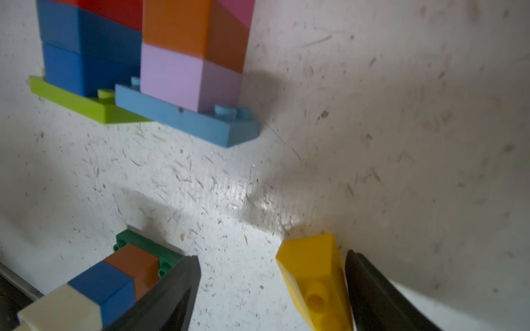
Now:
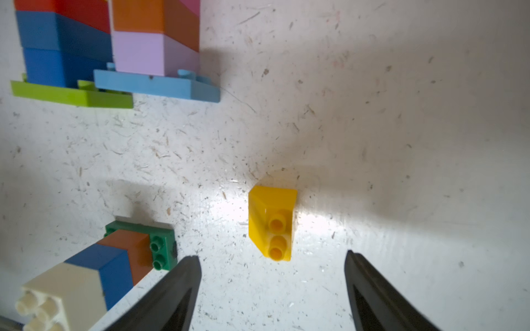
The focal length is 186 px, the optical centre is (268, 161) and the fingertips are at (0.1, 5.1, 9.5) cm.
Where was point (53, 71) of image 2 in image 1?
[72, 76]
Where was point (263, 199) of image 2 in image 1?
[290, 267]
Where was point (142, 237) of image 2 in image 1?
[150, 262]
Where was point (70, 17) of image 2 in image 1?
[97, 13]
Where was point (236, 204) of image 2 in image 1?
[257, 253]
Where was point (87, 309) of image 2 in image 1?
out of view
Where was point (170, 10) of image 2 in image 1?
[216, 27]
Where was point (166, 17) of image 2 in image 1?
[210, 36]
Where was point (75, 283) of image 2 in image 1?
[75, 316]
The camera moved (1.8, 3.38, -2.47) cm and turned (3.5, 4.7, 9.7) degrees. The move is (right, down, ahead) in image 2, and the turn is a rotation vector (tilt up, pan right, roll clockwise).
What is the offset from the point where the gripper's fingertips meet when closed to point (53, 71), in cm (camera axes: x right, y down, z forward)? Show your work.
Match in image 1: (72, 76)
Lens distortion: small
Without the rotation = (72, 76) rotated by (-3.5, -4.7, -9.7) degrees = (30, 119)
Parallax in y = 119 - 71 = 48 px
Pixels from centre = 119 - 161 = -42 px
Depth = (focal length * move down - pixels from centre * move ahead) / parallax = (186 * 3.38 - (-42) * (-2.47)) / 48 = (628.68 - 103.74) / 48 = 524.94 / 48 = 10.9 cm
Right of the camera: about -12.7 cm
Down from the camera: about -4.9 cm
From the fingertips = (right, down, depth) - fingertips = (-12.7, -4.9, 10.9) - (0.1, 5.1, 9.5) = (-12.8, -10.0, 1.4) cm
Would closing now pinch that exact spot? no
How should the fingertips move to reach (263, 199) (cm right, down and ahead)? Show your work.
Match in image 1: (290, 267)
Lens distortion: small
Without the rotation = (290, 267) rotated by (-3.5, -4.7, -9.7) degrees = (294, 277)
Parallax in y = 277 - 199 = 78 px
Pixels from centre = 277 - 161 = 116 px
Depth = (focal length * move down - pixels from centre * move ahead) / parallax = (186 * 3.38 - 116 * (-2.47)) / 78 = (628.68 - (-286.52)) / 78 = 915.2 / 78 = 11.7 cm
Right of the camera: about -0.3 cm
Down from the camera: about 2.2 cm
From the fingertips = (right, down, depth) - fingertips = (-0.3, 2.2, 11.7) - (0.1, 5.1, 9.5) = (-0.4, -2.9, 2.2) cm
Would closing now pinch that exact spot? no
